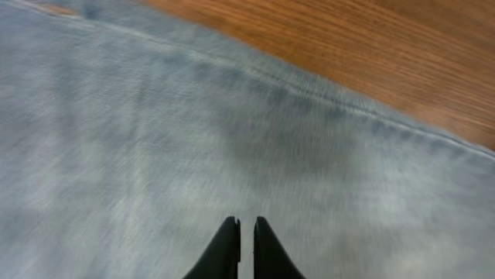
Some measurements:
<question>how much to nudge the hand left or right for the grey garment at pixel (171, 132)
Use cm. No need to be exact.</question>
<answer>4 cm to the left to line up with the grey garment at pixel (171, 132).</answer>
<question>Forward distance along the approach axis, fingertips to the grey garment at pixel (171, 132) in cm? No need to be exact.</question>
<answer>About 4 cm along the axis.</answer>
